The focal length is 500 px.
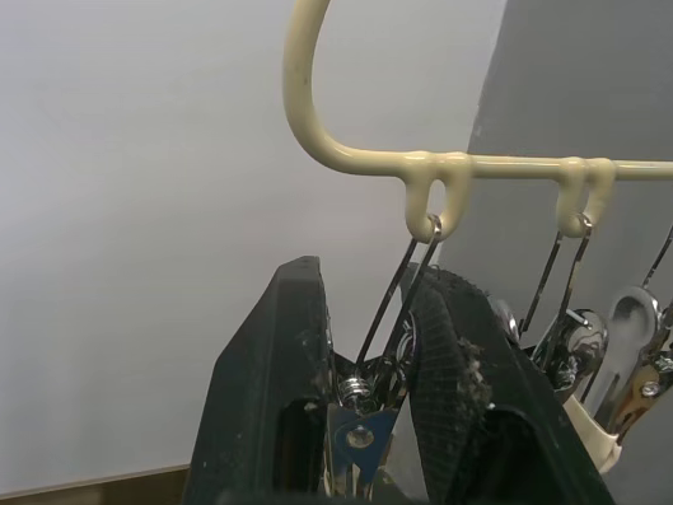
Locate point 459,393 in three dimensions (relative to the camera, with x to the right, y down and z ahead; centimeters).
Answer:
(1.7, 1.9, 6.9)

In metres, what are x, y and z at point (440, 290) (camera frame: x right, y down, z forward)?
(0.018, 0.006, 0.086)

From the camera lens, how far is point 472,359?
0.232 feet

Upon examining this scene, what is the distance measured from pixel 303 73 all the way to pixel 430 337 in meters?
0.050

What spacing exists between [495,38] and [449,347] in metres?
0.934

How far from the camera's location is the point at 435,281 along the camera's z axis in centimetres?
8.8

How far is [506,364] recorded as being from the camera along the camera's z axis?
0.230ft

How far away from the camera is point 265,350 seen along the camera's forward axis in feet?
0.228

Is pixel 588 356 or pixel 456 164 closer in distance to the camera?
pixel 456 164

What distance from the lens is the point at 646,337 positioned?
0.538 ft

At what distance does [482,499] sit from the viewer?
0.211 ft

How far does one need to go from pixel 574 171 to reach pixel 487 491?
73mm

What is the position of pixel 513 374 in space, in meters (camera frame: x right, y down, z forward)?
(0.024, 0.017, 0.069)

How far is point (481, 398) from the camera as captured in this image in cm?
6.6

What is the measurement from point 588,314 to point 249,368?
115 mm

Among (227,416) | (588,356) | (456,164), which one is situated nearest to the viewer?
(227,416)

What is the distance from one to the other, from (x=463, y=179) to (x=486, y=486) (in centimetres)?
5.2

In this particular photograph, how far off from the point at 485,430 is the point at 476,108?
92.8cm

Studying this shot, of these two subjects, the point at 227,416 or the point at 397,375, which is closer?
the point at 227,416

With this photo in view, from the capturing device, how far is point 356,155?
0.087 meters

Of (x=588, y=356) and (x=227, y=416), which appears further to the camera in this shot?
(x=588, y=356)

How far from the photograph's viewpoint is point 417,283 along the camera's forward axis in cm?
8.9

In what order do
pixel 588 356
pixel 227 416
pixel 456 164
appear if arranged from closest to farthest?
pixel 227 416, pixel 456 164, pixel 588 356
